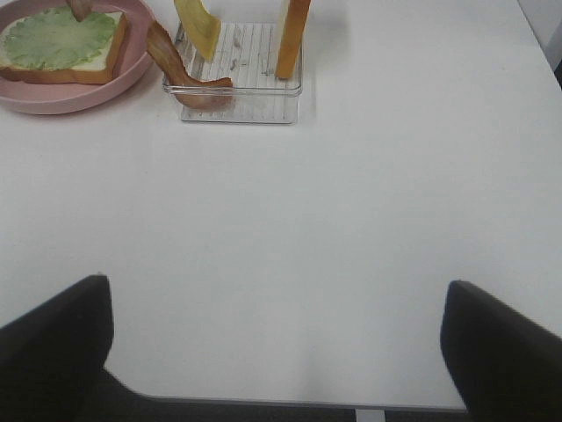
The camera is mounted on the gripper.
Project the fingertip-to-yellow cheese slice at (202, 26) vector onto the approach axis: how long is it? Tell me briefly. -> Approximately 434 mm.
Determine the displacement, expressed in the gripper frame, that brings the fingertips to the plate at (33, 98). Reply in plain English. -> 251 mm to the left, 1 mm up and 373 mm forward in the hand's frame.
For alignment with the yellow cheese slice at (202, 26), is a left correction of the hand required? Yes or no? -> yes
